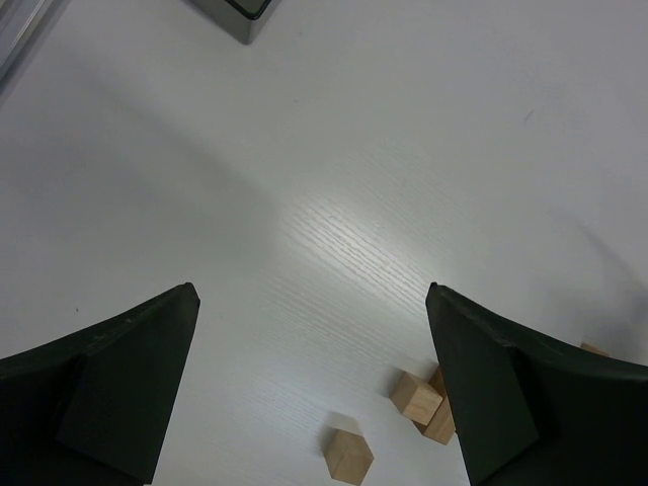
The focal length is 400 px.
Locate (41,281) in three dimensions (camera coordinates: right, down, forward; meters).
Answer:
(-0.208, 0.028, 0.285)

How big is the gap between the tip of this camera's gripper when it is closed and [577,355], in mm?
91

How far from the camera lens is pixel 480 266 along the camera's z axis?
37.0cm

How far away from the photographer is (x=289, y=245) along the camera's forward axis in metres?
0.324

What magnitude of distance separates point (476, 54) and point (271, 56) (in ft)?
0.573

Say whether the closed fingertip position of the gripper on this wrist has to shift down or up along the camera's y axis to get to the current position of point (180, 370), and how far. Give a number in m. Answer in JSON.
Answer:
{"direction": "down", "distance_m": 0.024}

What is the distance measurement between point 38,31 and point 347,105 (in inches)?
8.57

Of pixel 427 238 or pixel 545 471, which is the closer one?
pixel 545 471

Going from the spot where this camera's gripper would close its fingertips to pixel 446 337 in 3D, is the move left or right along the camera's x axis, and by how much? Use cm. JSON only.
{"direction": "right", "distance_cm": 4.4}

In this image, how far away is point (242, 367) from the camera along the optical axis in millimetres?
331

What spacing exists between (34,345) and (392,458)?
0.321m

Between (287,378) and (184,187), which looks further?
(287,378)

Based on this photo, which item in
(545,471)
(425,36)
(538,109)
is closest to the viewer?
(545,471)

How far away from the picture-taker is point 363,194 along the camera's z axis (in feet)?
1.090

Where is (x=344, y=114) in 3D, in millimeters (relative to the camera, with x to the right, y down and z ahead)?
(14, -103, 318)

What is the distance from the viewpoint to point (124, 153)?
0.285 m

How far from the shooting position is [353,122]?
12.64 inches

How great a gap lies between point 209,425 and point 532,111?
0.396m

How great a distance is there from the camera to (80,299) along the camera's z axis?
11.53 inches

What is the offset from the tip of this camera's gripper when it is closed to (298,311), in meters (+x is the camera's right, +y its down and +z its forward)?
(-0.018, 0.039, 0.185)

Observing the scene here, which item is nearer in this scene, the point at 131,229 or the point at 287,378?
the point at 131,229

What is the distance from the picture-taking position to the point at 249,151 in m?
0.305

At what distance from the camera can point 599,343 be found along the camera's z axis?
0.420 metres

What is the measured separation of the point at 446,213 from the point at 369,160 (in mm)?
86

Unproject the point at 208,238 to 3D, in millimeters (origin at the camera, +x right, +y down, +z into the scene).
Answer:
(-93, -4, 308)

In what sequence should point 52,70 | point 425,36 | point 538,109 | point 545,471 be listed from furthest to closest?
point 538,109 > point 425,36 > point 52,70 > point 545,471

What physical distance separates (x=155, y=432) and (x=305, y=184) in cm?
23.3
